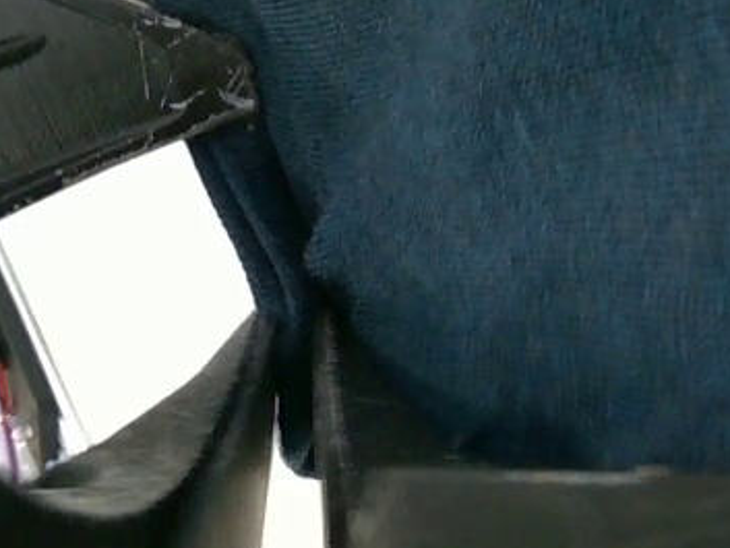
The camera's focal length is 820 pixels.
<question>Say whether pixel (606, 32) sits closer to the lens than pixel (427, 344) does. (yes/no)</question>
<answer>yes</answer>
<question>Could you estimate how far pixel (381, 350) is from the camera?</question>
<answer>128 millimetres</answer>
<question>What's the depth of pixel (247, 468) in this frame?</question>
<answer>117 millimetres</answer>
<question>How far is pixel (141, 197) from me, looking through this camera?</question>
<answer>234 millimetres</answer>
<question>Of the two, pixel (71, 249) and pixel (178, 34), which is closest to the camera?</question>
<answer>pixel (178, 34)</answer>
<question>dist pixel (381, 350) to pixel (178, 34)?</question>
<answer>62 millimetres</answer>
